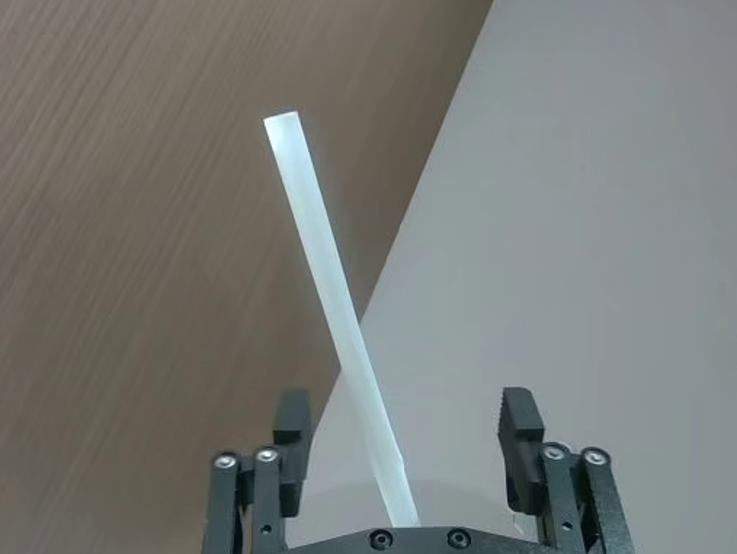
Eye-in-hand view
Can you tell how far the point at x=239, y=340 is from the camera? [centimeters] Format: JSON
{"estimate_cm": 57.9}
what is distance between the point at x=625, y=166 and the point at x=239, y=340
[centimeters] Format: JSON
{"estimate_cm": 58.7}
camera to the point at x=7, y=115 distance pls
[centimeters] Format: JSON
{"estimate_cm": 30.6}
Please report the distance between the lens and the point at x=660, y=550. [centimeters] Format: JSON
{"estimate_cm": 67.2}
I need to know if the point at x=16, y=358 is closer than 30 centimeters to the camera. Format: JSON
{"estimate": false}
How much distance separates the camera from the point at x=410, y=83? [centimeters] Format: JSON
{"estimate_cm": 75.7}
